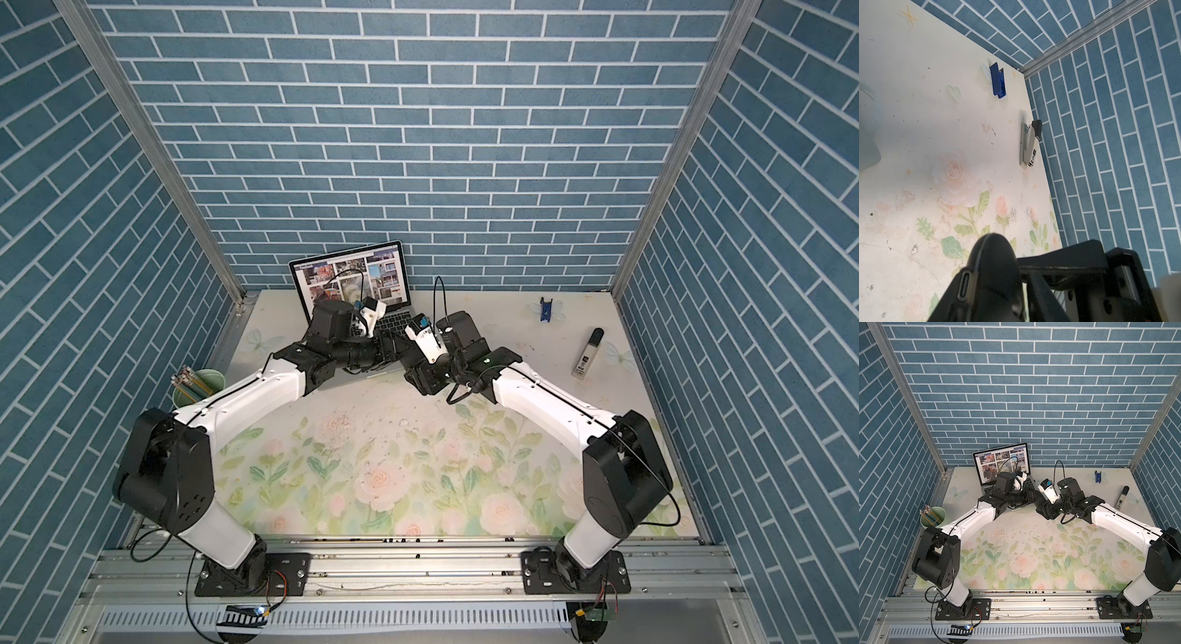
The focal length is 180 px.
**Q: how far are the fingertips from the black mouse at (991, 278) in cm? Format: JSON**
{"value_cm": 1.1}

